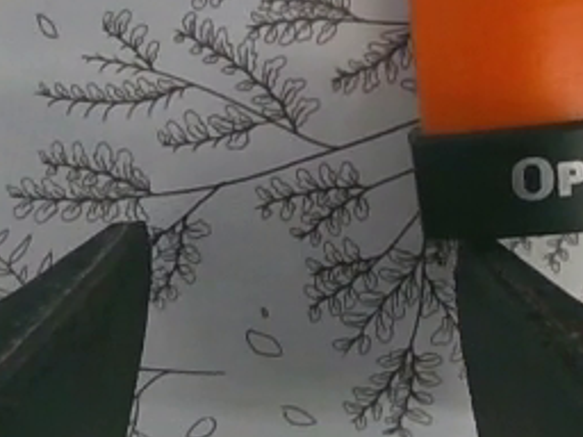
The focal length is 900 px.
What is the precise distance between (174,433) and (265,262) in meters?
0.038

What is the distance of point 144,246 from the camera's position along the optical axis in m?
0.154

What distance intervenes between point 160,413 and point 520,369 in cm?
7.9

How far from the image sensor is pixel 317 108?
0.149 m

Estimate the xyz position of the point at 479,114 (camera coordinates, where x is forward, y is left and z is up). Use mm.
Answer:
(126, -27, 15)

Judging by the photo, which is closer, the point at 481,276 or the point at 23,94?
the point at 481,276

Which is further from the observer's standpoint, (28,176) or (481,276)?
(28,176)

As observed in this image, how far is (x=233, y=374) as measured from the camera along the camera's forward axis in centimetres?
16.4

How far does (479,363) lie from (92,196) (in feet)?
0.233

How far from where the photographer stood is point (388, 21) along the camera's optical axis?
14.4 cm

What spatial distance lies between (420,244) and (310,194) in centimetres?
2.1

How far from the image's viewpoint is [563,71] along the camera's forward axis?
12.3 cm

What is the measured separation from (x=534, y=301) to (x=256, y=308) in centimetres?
6.2

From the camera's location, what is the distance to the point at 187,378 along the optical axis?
165 millimetres

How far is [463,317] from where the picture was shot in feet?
0.485

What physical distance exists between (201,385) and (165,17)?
0.066 m

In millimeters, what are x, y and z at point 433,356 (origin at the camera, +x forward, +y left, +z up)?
(160, -25, -24)

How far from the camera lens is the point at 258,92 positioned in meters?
0.149

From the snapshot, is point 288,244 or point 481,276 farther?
point 288,244

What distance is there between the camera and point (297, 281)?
158 mm

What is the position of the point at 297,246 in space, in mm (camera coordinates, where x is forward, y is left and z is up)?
(156, -1, -5)
